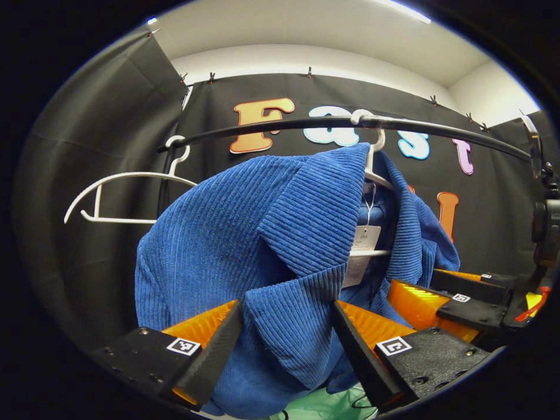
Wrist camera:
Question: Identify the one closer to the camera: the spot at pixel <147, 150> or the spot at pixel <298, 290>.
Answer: The spot at pixel <298, 290>

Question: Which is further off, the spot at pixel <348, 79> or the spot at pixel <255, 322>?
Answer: The spot at pixel <348, 79>

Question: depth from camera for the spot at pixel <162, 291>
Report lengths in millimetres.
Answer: 102 mm

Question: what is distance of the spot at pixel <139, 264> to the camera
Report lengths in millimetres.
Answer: 103 mm

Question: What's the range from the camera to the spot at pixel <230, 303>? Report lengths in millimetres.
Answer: 112 mm

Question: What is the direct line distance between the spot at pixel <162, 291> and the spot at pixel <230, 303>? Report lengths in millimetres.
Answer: 51 mm

